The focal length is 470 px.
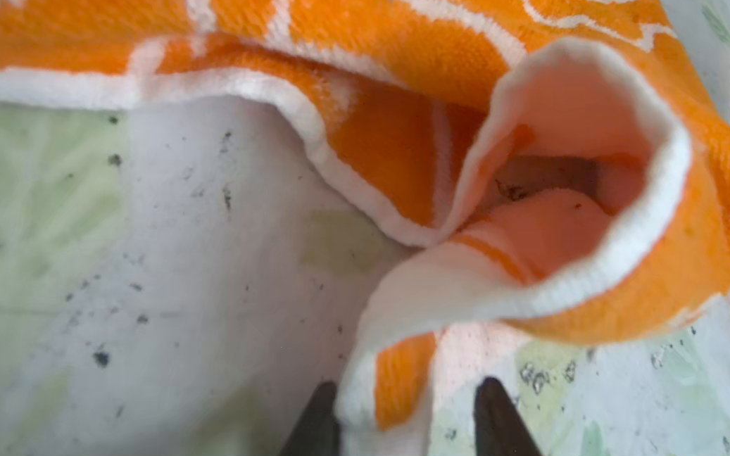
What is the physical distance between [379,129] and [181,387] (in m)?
0.067

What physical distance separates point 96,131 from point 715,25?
37.6 cm

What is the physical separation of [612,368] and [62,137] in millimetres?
168

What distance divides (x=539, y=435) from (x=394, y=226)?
72mm

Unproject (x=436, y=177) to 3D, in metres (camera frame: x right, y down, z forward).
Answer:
(0.020, -0.013, 0.127)

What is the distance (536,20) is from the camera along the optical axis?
0.561ft

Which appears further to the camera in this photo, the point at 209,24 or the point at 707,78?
the point at 707,78

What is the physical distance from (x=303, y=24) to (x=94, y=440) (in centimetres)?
7.6

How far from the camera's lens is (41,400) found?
0.087 metres

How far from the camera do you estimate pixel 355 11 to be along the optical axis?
0.093m

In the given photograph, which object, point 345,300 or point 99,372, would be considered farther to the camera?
point 345,300

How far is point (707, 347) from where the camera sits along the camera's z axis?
0.656 feet

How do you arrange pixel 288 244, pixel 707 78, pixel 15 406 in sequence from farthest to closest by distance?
pixel 707 78 → pixel 288 244 → pixel 15 406

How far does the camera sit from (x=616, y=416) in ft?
0.526

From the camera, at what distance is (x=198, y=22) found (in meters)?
0.088

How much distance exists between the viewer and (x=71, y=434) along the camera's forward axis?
0.088 m

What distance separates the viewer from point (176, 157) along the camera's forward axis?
3.99 inches

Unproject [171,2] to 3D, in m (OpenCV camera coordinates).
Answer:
(-0.035, -0.039, 0.085)

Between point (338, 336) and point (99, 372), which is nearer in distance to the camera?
point (99, 372)

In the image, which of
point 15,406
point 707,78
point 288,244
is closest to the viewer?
point 15,406

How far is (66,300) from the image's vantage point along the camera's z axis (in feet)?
0.293

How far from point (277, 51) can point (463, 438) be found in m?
0.099

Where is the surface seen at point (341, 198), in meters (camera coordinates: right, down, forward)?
(-0.006, -0.007, 0.119)
